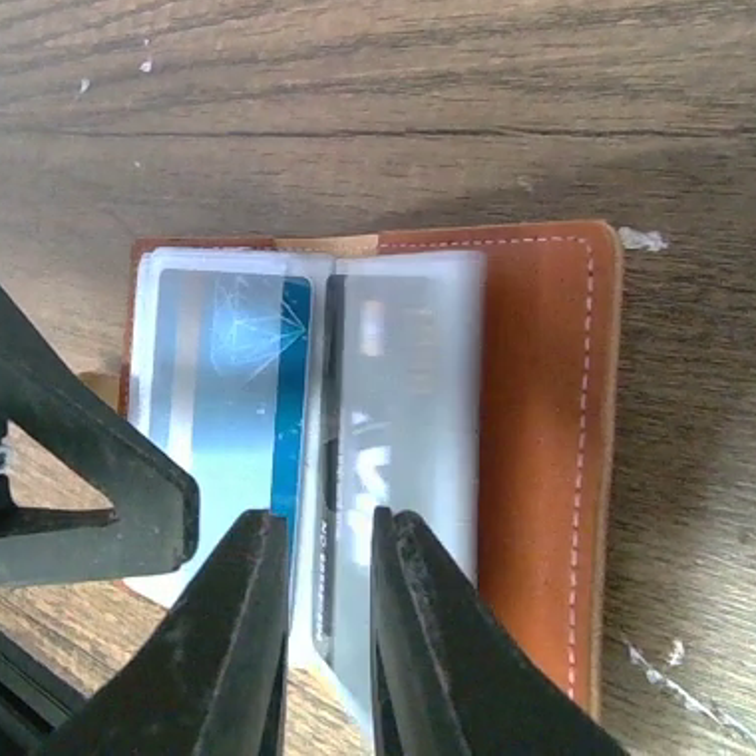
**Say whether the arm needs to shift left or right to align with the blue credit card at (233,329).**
left

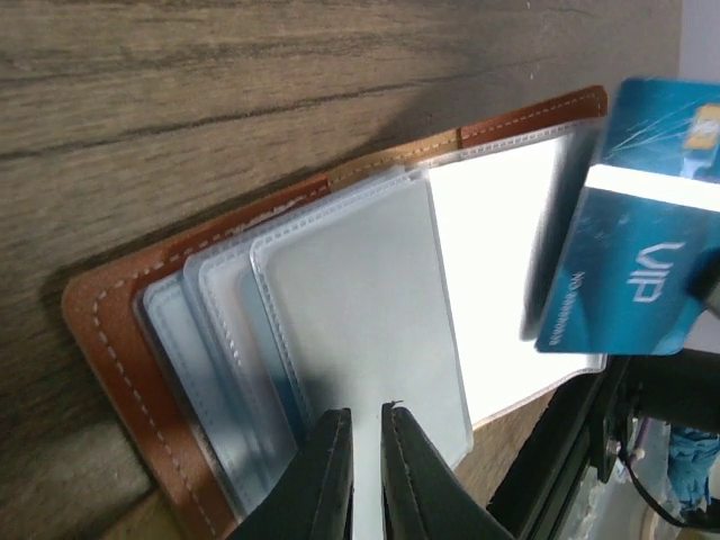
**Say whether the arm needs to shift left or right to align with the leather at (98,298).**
left

